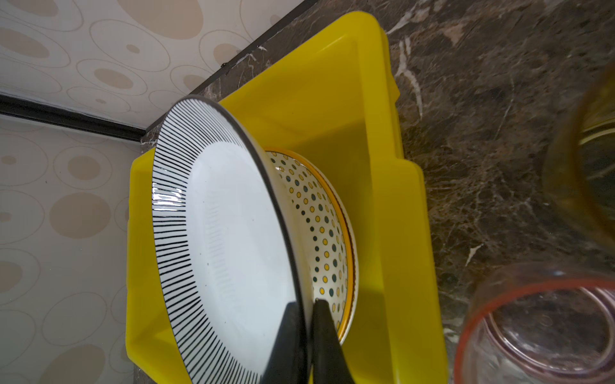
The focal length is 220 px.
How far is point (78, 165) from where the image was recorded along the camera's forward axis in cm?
53.6

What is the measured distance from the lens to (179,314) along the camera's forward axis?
0.19 meters

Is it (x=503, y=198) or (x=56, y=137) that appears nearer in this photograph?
(x=503, y=198)

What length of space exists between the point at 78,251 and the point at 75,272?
0.05 metres

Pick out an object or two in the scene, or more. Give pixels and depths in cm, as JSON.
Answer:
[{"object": "round white black-striped plate", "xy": [233, 233], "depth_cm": 16.9}]

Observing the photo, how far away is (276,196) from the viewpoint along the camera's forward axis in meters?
0.08

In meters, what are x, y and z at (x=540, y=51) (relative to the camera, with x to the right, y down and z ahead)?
(0.150, -0.084, 0.139)

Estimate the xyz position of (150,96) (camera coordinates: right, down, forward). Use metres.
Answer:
(-0.351, -0.197, 0.482)

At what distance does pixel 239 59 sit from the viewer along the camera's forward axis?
0.34 meters

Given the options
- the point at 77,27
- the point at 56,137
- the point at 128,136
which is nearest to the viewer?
the point at 77,27

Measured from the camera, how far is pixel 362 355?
189 mm

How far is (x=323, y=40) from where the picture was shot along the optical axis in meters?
0.12

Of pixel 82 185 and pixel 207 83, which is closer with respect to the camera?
pixel 207 83

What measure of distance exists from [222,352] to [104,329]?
60.3 cm

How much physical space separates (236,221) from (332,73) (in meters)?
0.12

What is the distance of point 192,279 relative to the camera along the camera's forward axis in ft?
0.67

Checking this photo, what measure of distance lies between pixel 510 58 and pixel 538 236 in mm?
113

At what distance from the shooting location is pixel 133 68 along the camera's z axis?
1.314ft
